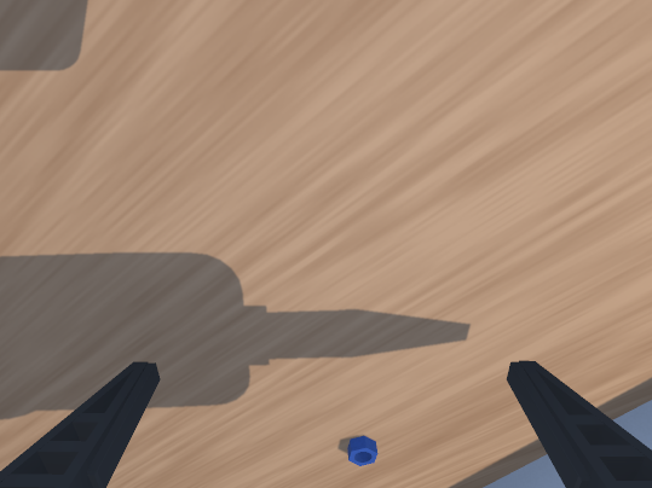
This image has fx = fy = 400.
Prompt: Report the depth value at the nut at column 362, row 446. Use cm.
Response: 14.3 centimeters

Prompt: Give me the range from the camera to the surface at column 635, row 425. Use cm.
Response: 14.1 centimeters

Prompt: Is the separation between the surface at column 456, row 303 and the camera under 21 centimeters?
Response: Yes

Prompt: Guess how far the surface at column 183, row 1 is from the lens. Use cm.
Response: 7.9 centimeters

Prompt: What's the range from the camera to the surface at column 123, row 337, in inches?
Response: 4.7 inches

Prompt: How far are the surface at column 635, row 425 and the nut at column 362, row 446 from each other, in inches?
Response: 3.7 inches

